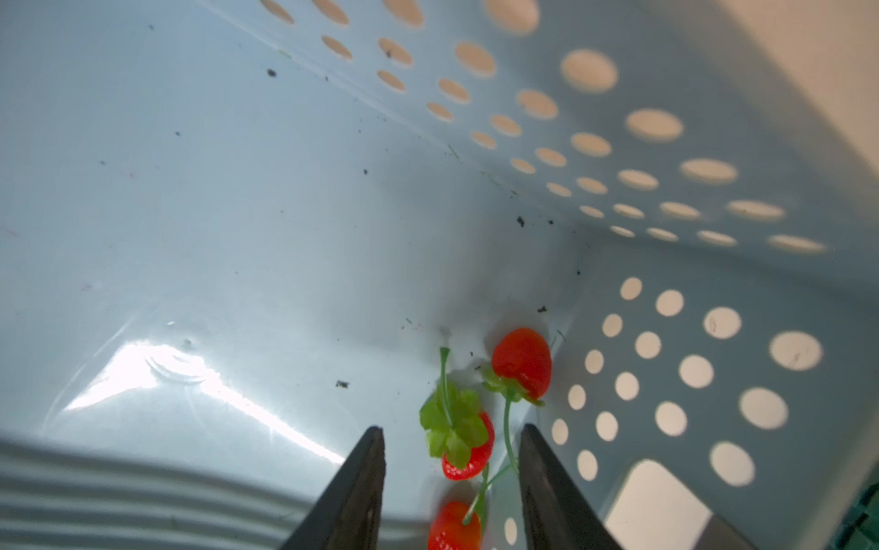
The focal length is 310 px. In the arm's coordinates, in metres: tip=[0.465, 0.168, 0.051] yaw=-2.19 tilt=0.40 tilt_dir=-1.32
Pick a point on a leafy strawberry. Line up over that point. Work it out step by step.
Leafy strawberry: at (464, 451)
Where the gripper would land: (420, 389)
Error right in the image ≈ 0.014 m
Error up in the image ≈ -0.017 m
Image right, in the arm's axes = (cos(yaw), sin(yaw)) = (cos(-2.19), sin(-2.19)) = (-0.580, -0.814)
Image up, in the arm's axes = (-sin(yaw), cos(yaw)) = (0.814, -0.580)
Move = error right × image right + error up × image up = 0.014 × (-0.580, -0.814) + (-0.017) × (0.814, -0.580) = (-0.022, -0.002) m
New position = tip + move = (0.465, 0.168) + (-0.022, -0.002) = (0.443, 0.166) m
Length of the move = √((-0.022)² + (-0.002)²) = 0.022 m
Lined up before moving (within 0.02 m)? 0.022 ≥ 0.02, so no
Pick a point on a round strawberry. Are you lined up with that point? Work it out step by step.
Round strawberry: at (521, 361)
Where the gripper would land: (420, 389)
Error right in the image ≈ 0.040 m
Error up in the image ≈ 0.010 m
Image right, in the arm's axes = (cos(yaw), sin(yaw)) = (cos(-2.19), sin(-2.19)) = (-0.580, -0.814)
Image up, in the arm's axes = (-sin(yaw), cos(yaw)) = (0.814, -0.580)
Move = error right × image right + error up × image up = 0.040 × (-0.580, -0.814) + 0.010 × (0.814, -0.580) = (-0.015, -0.038) m
New position = tip + move = (0.465, 0.168) + (-0.015, -0.038) = (0.450, 0.130) m
Length of the move = √((-0.015)² + (-0.038)²) = 0.041 m
Lined up (within 0.02 m)? 0.041 ≥ 0.02, so no
